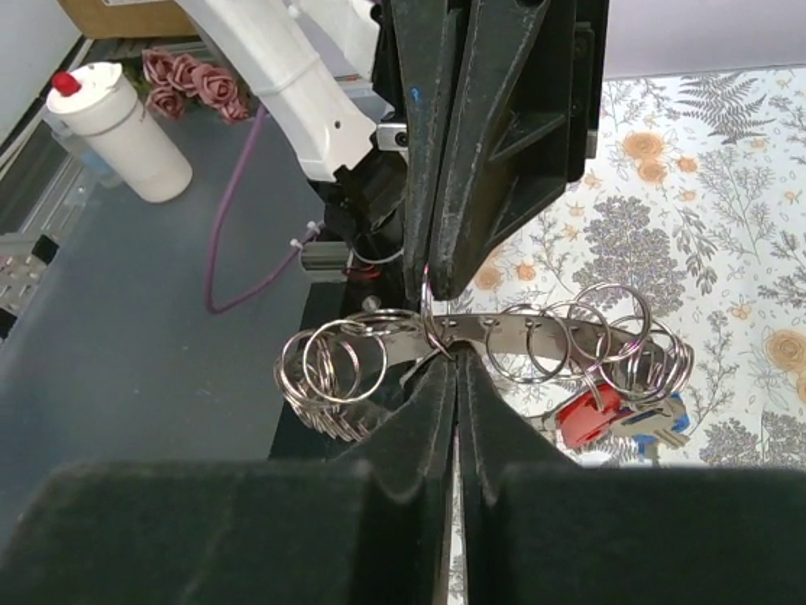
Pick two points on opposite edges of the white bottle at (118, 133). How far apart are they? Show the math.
Real span: about 7.9 cm
Endpoints: (99, 155), (144, 106)
Apparent span = sqrt((144 - 99)^2 + (155 - 106)^2) = 67 px
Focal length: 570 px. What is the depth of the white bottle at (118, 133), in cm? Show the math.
Depth = focal length * real span / apparent span = 570 * 7.9 / 67 = 67.2 cm
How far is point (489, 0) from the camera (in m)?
0.142
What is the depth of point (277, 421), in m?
0.544
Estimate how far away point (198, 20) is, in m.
0.411
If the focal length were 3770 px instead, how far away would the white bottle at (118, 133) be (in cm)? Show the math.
Depth = focal length * real span / apparent span = 3770 * 7.9 / 67 = 444.5 cm
